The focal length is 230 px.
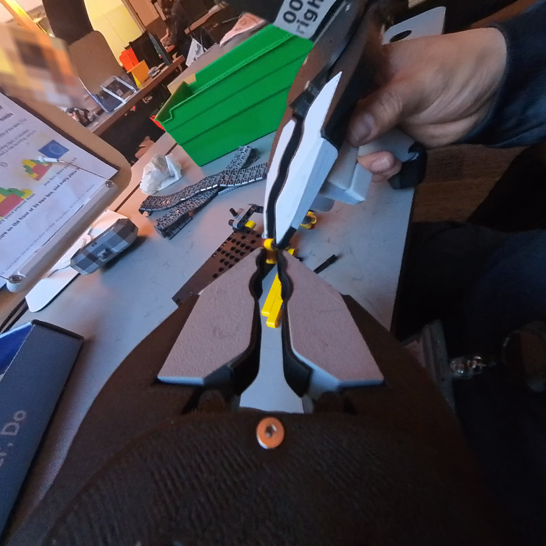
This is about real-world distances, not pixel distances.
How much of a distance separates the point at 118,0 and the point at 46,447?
826.2cm

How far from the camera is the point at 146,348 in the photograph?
7.3 cm

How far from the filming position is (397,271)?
0.175 metres

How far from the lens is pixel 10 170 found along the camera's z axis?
1.087ft

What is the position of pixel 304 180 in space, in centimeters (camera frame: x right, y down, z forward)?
(1.8, -5.4, 13.4)

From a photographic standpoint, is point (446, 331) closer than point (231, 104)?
Yes

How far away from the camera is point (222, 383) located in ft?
0.218

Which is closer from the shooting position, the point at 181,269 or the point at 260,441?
the point at 260,441

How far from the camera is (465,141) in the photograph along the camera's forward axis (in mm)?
179

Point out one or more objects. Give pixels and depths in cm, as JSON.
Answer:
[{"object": "grey table", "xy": [124, 290], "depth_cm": 32.3}, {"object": "black axle", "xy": [325, 263], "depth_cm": 20.1}, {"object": "green bin", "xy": [236, 97], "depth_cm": 36.3}, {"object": "instruction board", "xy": [44, 183], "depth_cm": 34.9}]

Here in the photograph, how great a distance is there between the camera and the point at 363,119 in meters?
0.140

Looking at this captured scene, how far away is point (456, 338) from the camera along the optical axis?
0.144 metres

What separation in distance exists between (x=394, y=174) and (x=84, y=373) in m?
0.384

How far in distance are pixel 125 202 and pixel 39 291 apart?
0.245 metres

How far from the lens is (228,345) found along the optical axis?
7.4 cm

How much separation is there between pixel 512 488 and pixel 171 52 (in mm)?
5355

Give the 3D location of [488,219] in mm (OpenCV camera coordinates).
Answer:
(418, -104, 443)

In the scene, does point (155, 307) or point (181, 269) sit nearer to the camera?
point (155, 307)
